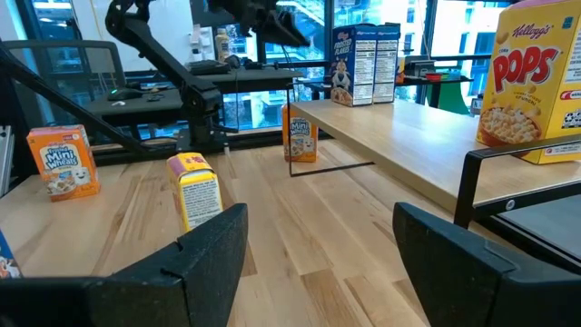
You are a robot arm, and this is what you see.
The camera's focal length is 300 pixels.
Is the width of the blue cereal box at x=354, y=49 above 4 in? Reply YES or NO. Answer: NO
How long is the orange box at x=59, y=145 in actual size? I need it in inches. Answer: Roughly 5.0 in at its longest.
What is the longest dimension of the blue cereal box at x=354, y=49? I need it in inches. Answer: I'd guess 4.7 in.
